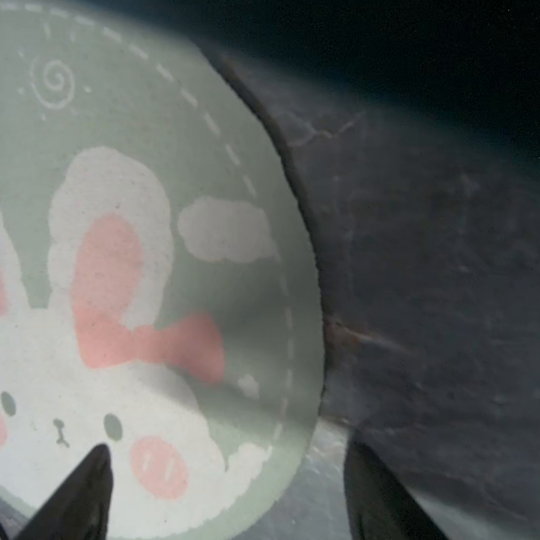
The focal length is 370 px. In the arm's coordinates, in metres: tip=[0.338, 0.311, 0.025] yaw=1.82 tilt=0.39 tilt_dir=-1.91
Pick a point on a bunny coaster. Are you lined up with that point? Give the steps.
Bunny coaster: pixel (71, 229)
Going straight down, the gripper lands at: (239, 440)
Offset right in the image ~ -0.049 m
Offset up in the image ~ 0.054 m
Image right, in the arm's axes = (cos(yaw), sin(yaw)) = (cos(1.82), sin(1.82)) = (-0.247, 0.969)
Image up, in the arm's axes = (-sin(yaw), cos(yaw)) = (-0.969, -0.247)
Move = offset right * image right + offset up * image up = -0.049 * (-0.247, 0.969) + 0.054 * (-0.969, -0.247) = (-0.040, -0.061) m
Goal = tip + move = (0.338, 0.311) + (-0.040, -0.061) = (0.298, 0.250) m
Length of the move = sqrt((-0.040)**2 + (-0.061)**2) = 0.073 m
Lined up (within 0.02 m)? 0.073 >= 0.02, so no
